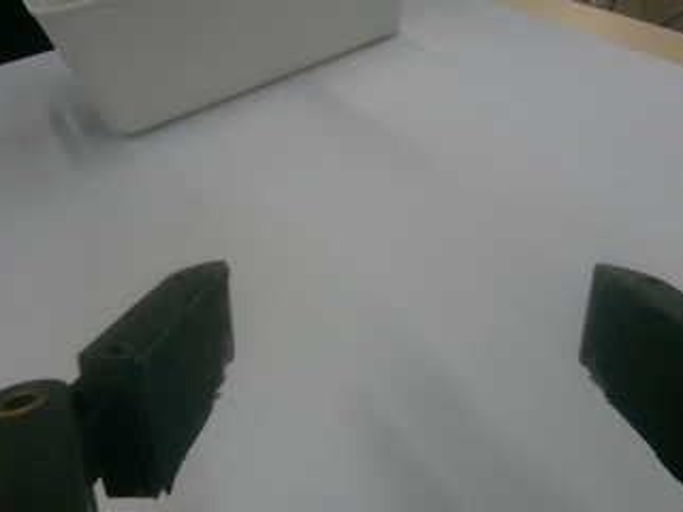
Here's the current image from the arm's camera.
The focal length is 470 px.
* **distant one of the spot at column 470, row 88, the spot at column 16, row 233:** the spot at column 470, row 88
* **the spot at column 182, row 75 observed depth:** 33.6 centimeters
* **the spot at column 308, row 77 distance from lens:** 37.7 centimeters
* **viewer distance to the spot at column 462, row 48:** 38.3 centimeters
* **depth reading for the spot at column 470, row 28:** 40.4 centimeters
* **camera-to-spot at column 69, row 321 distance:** 24.2 centimeters
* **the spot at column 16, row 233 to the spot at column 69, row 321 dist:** 9.2 centimeters
